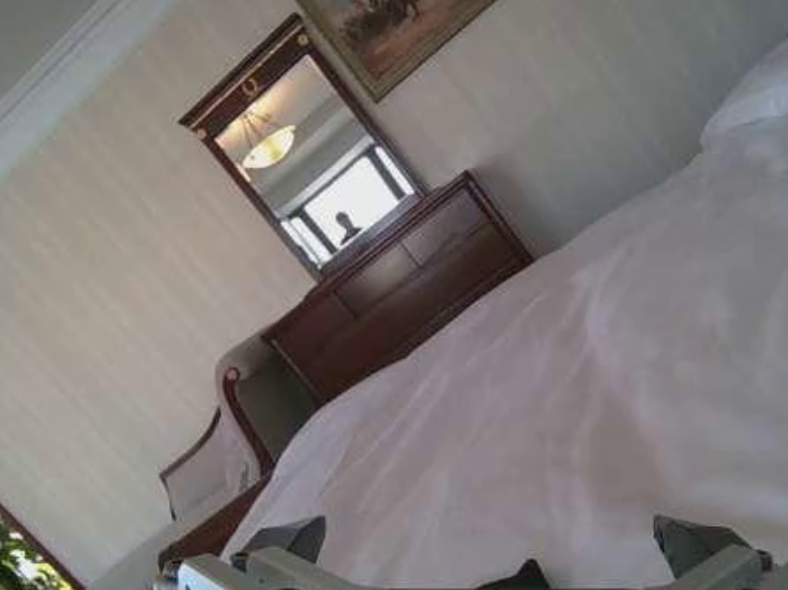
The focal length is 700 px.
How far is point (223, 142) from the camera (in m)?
3.252
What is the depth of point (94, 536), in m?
3.962
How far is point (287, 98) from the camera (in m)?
3.174
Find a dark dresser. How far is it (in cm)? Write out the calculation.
Position in the image: (453, 246)
Edge pixels: (292, 367), (499, 213)
Span in pixels = √((499 − 292)² + (367 − 213)²) = 258 px
True span ≈ 112.7 cm
Depth = focal length × true span ÷ span in pixels = 700 × 112.7 ÷ 258 = 305.8 cm
